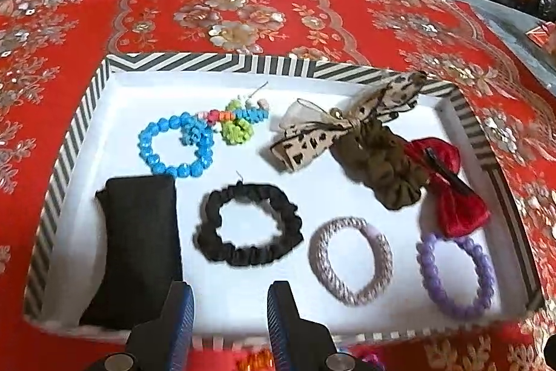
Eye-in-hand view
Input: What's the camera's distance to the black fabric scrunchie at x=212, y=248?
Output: Around 22.9 cm.
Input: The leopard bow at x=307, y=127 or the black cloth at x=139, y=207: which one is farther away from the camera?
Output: The leopard bow sits farther back.
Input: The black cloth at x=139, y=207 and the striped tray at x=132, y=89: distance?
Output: I get 14.6 cm.
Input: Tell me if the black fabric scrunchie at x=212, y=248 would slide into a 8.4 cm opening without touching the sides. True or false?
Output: True.
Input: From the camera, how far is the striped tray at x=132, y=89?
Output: Estimated at 31.7 cm.
